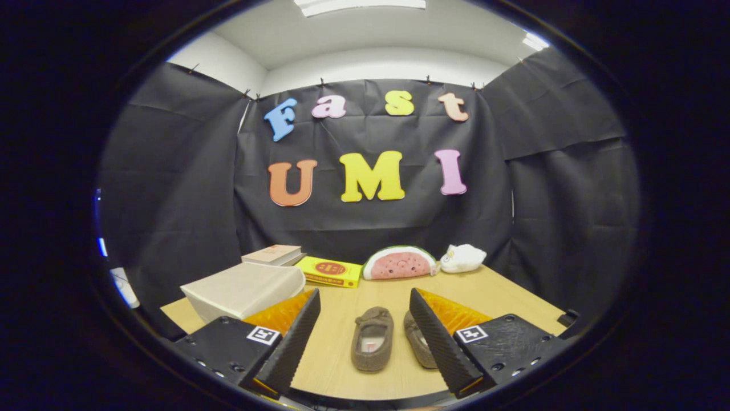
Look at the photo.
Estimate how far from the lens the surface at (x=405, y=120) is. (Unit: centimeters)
103.7 cm.
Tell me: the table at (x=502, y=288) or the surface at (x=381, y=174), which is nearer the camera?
The table at (x=502, y=288).
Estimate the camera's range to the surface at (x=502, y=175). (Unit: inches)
37.4 in.
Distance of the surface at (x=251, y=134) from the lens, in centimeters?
105.3 cm.
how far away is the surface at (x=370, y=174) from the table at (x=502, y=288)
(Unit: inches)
36.3 in.
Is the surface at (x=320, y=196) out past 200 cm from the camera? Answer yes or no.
No.
